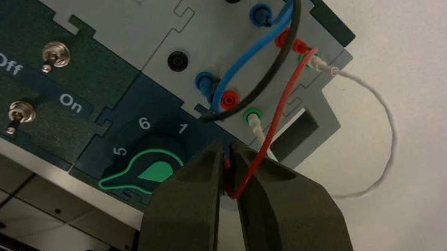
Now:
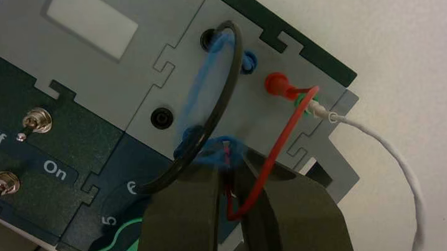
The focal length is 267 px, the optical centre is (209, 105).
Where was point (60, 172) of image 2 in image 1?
[76, 105]
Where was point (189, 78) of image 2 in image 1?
[207, 25]
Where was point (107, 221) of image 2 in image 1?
[118, 152]
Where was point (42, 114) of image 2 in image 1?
[61, 48]
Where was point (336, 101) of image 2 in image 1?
[334, 58]
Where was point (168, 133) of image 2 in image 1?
[182, 75]
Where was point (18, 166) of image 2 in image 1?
[34, 97]
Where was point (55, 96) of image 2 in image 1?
[74, 31]
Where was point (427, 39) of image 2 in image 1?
[415, 9]
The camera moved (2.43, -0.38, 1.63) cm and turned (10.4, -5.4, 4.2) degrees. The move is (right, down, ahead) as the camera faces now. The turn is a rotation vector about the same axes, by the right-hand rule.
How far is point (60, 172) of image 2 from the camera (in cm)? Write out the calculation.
In image 1: (76, 105)
Lens distortion: small
Without the rotation = (76, 105) rotated by (-10.4, 5.4, -4.2) degrees = (106, 162)
Shift in x = 106 - 60 = 46 px
Pixels from centre = 106 - 209 = -103 px
Depth = (focal length · move right - pixels from centre · move ahead) / shift = (267 · 2.43 - (-103) · 1.63) / 46 = (648.81 - (-167.89)) / 46 = 816.7 / 46 = 17.8 cm
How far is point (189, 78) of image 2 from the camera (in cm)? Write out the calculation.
In image 1: (207, 25)
Lens distortion: small
Without the rotation = (207, 25) rotated by (-10.4, 5.4, -4.2) degrees = (228, 75)
Shift in x = 228 - 189 = 39 px
Pixels from centre = 228 - 209 = 19 px
Depth = (focal length · move right - pixels from centre · move ahead) / shift = (267 · 2.43 - 19 · 1.63) / 39 = (648.81 - 30.97) / 39 = 617.84 / 39 = 15.8 cm
